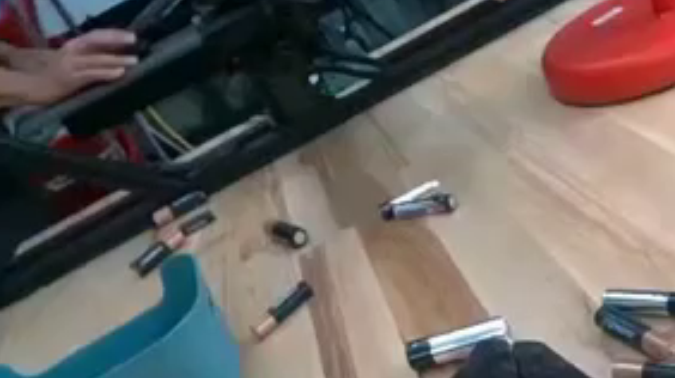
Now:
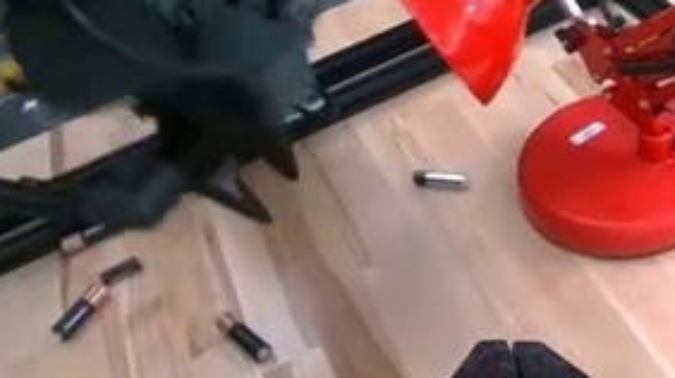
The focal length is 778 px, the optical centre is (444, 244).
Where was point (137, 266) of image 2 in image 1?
[211, 218]
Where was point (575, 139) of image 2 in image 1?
[596, 23]
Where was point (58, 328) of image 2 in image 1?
[136, 265]
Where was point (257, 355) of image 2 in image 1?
[294, 241]
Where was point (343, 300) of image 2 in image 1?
[380, 192]
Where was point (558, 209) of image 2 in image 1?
[575, 66]
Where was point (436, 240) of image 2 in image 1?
[470, 135]
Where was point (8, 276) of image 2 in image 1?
[110, 252]
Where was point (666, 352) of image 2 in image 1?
out of view
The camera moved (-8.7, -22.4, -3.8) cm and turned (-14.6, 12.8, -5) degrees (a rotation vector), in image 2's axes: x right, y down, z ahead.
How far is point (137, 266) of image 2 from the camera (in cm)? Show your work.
Same point in image 1: (211, 218)
Lens distortion: small
With the camera's turn undone = (211, 218) rotated by (14.6, -12.8, 5) degrees = (-1, -33)
Parallax in y = -33 − 266 = -299 px
Pixels from centre = -33 − 244 = -277 px
Depth = (focal length × move down − pixels from centre × move ahead) ÷ parallax = (778 × (-22.4) − (-277) × (-3.8)) ÷ (-299) = (-17427.2 − 1052.6) ÷ (-299) = -18479.8 ÷ (-299) = 61.8 cm
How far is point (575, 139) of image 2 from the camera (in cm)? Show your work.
Same point in image 1: (596, 23)
Lens distortion: small
With the camera's turn undone = (596, 23) rotated by (14.6, -12.8, 5) degrees = (456, -197)
Parallax in y = -197 − 139 = -336 px
Pixels from centre = -197 − 244 = -441 px
Depth = (focal length × move down − pixels from centre × move ahead) ÷ parallax = (778 × (-22.4) − (-441) × (-3.8)) ÷ (-336) = (-17427.2 − 1675.8) ÷ (-336) = -19103 ÷ (-336) = 56.9 cm
